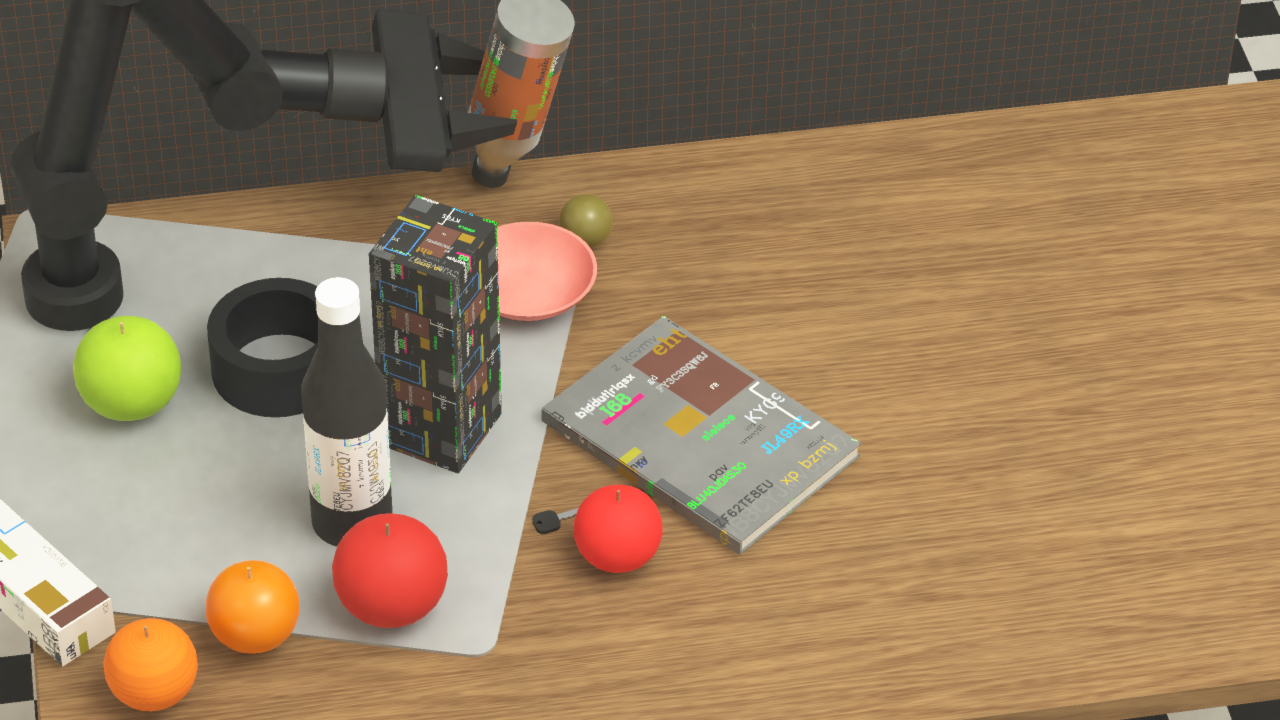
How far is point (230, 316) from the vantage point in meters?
2.778

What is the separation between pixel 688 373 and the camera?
9.124ft

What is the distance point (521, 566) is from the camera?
2662mm

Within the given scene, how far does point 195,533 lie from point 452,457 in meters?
0.198

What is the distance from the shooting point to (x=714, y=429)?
2.739 m

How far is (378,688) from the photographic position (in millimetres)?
2578

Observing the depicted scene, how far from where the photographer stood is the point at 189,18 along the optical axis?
8.894 feet

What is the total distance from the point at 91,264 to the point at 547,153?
0.645 meters

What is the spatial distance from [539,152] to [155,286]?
0.575 m

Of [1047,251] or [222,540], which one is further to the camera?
[1047,251]

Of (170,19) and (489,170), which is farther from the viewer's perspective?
(489,170)

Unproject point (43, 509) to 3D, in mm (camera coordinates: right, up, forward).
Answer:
(-441, -111, 2693)

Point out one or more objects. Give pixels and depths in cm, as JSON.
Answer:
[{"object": "bottle", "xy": [344, 419], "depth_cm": 257.3}, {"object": "bowl", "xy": [541, 270], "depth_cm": 287.5}]

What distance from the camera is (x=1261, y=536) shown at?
2.691 metres

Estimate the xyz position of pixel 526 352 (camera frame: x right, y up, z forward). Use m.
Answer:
(-0.088, 0.006, 2.815)

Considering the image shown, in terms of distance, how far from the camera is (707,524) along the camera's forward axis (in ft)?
8.782

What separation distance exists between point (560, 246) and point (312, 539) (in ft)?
1.145
